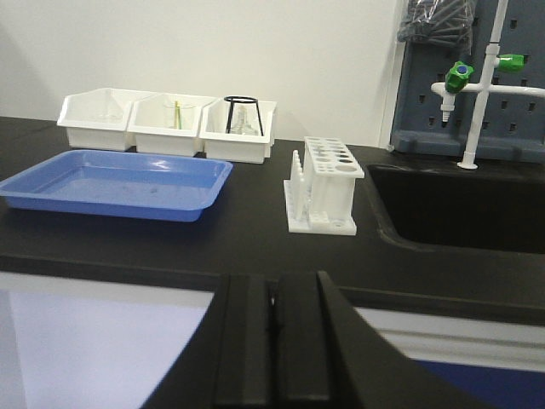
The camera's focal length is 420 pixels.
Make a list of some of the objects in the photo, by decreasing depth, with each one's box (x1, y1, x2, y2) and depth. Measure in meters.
dark pegboard drying rack: [391, 0, 545, 163]; 1.105 m
white plastic bin: [128, 94, 217, 156]; 1.076 m
white plastic bin: [57, 88, 155, 151]; 1.051 m
clear plastic bag: [397, 0, 477, 54]; 0.984 m
black sink: [367, 165, 545, 254]; 0.981 m
white lab faucet: [431, 0, 545, 170]; 0.949 m
white plastic bin: [200, 99, 277, 164]; 0.927 m
blue plastic tray: [0, 150, 232, 222]; 0.761 m
white test tube rack: [284, 137, 364, 235]; 0.622 m

